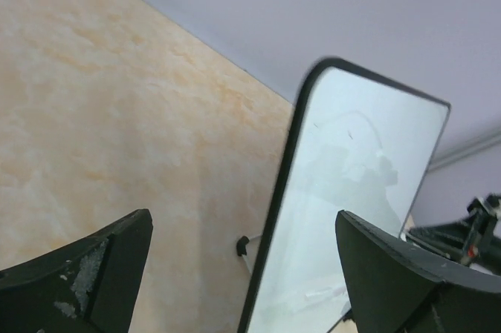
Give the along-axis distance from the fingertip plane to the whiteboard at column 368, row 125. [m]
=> 0.099 m.
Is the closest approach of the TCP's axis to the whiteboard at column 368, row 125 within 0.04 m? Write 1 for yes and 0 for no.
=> 0
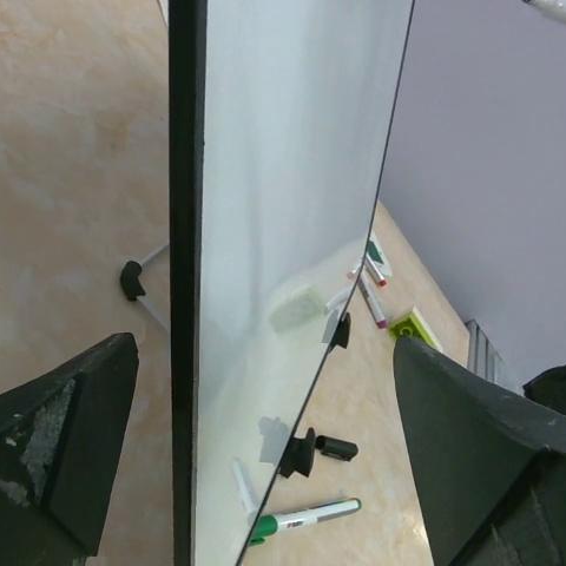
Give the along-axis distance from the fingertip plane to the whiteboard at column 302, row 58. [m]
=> 0.068 m.
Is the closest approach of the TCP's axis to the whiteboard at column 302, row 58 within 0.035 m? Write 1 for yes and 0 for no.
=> 0
